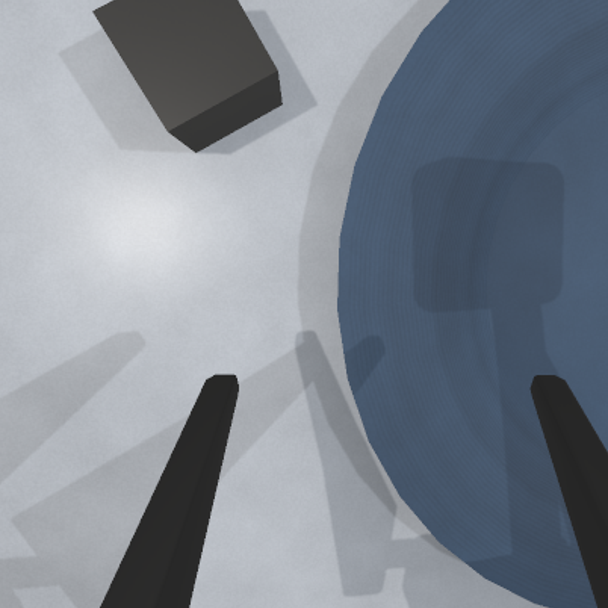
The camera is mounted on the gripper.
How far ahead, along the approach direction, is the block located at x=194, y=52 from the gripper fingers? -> 2 in.
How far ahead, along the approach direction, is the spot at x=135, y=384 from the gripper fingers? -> 1 in.
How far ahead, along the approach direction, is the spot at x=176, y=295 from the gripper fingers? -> 2 in.
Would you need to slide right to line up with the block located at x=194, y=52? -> No
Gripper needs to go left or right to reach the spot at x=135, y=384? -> Left, judging by the image.
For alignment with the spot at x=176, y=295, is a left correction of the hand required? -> Yes
